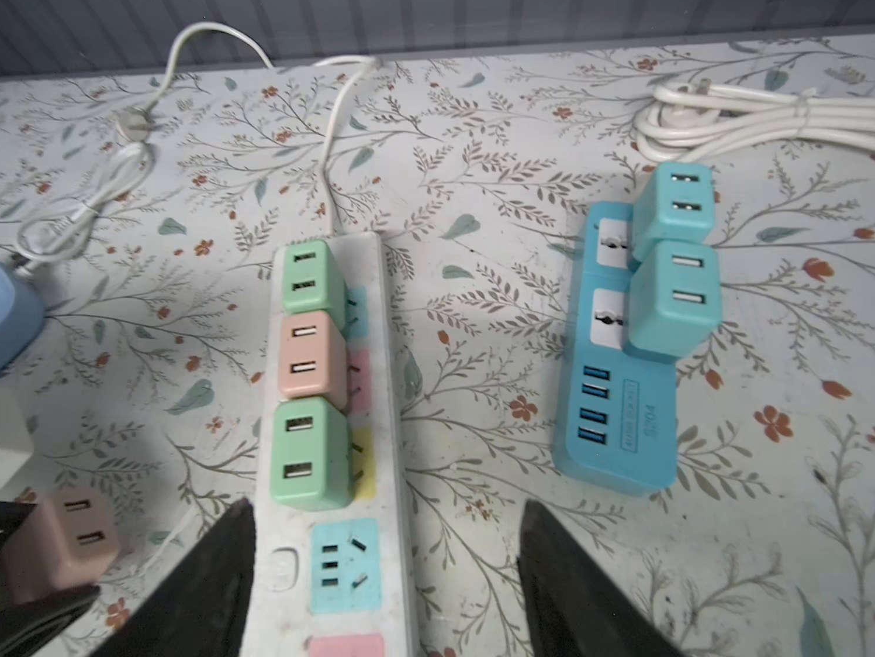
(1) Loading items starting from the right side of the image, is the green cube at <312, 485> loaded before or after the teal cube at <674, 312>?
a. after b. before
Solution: a
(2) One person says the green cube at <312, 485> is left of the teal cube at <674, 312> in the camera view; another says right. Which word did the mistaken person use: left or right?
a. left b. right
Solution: b
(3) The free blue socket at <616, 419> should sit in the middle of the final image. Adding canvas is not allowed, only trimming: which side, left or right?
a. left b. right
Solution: a
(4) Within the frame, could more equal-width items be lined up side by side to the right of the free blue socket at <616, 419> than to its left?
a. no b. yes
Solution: a
